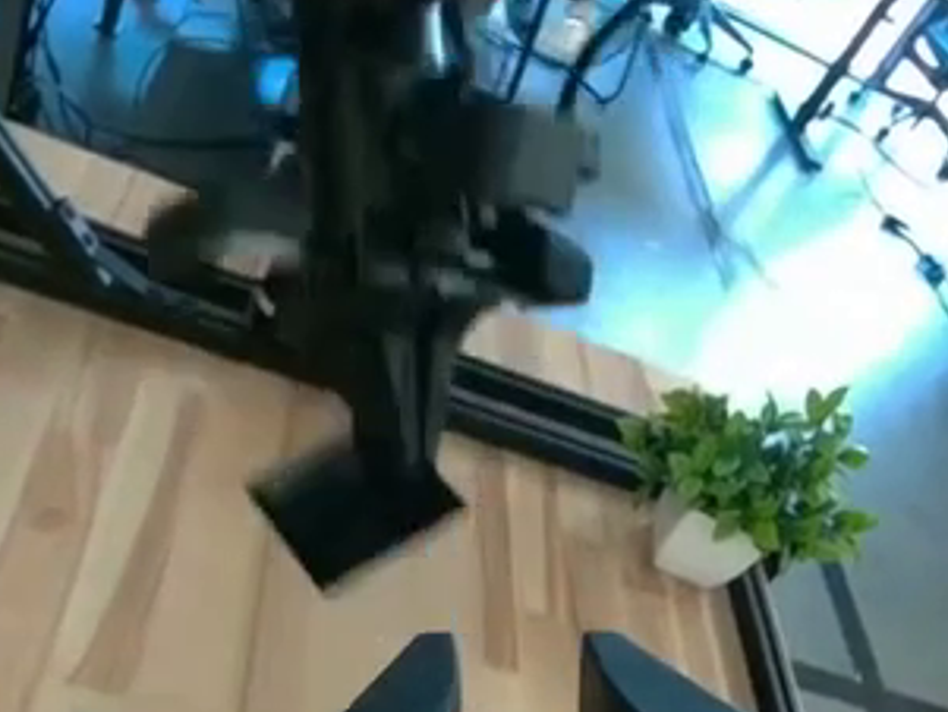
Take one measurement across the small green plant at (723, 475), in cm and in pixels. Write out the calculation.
Actual size ≈ 13.0 cm
Opposite edges: (644, 477), (843, 474)
Apparent size = √((843 - 644)² + (477 - 474)²) = 199 px
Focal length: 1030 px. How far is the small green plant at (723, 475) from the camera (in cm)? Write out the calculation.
Depth = focal length · actual size / apparent size = 1030 · 13.0 / 199 = 67.3 cm
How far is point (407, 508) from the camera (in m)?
0.38
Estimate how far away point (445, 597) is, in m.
0.65
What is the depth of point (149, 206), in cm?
78.3
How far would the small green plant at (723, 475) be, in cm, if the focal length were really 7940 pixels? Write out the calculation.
Depth = focal length · actual size / apparent size = 7940 · 13.0 / 199 = 518.7 cm
